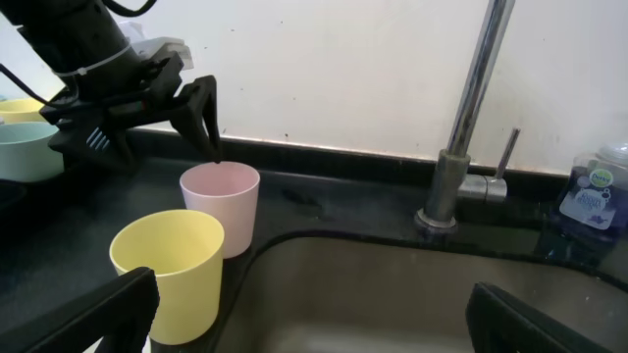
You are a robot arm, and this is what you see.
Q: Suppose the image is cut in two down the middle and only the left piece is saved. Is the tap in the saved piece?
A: no
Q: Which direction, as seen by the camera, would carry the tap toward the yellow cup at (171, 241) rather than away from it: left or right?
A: left
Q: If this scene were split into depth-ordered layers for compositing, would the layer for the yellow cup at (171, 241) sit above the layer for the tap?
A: yes
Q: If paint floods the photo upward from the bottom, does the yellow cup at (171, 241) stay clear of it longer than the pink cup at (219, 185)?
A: no
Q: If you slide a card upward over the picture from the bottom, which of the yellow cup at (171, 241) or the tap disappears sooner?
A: the yellow cup
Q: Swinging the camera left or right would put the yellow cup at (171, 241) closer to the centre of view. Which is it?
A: left
